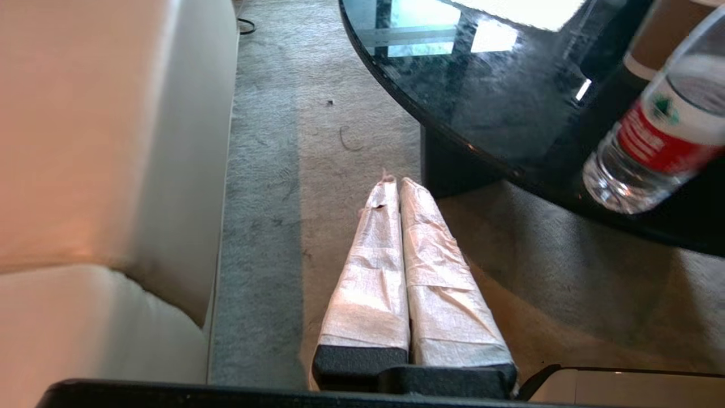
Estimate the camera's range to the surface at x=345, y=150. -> 952 millimetres
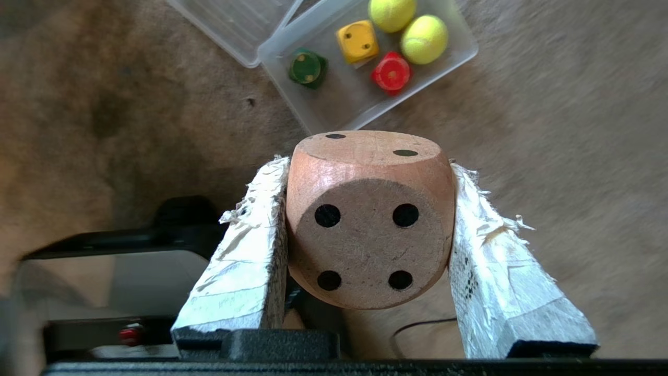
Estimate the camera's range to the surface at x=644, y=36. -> 505 millimetres
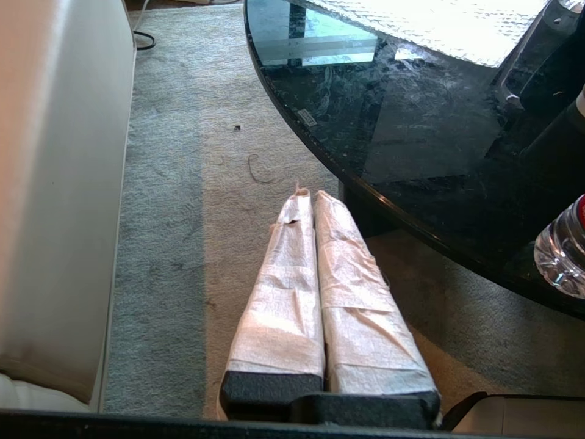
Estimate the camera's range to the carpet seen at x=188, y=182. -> 910 millimetres
